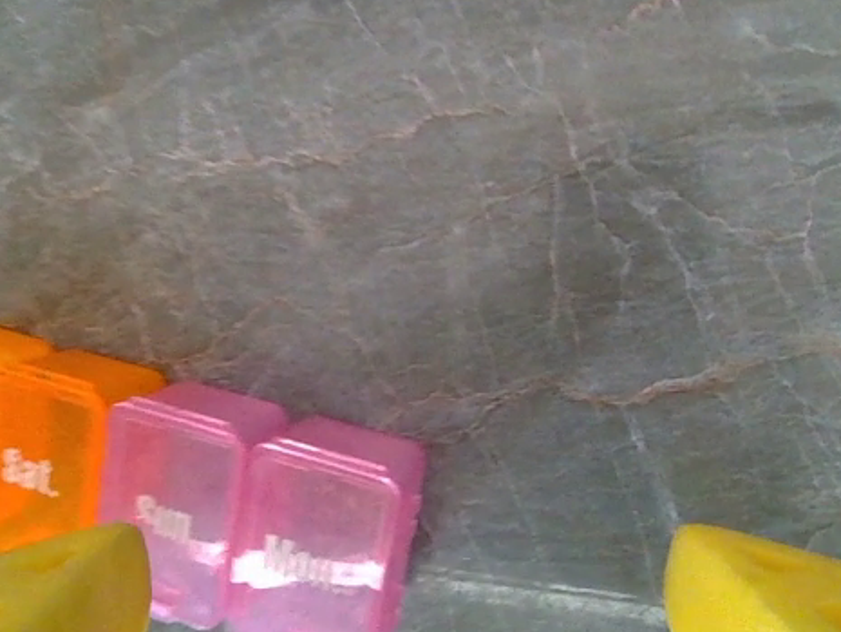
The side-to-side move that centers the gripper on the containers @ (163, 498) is 4.4 cm to the left.
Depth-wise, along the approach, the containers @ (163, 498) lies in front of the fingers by 3.0 cm.
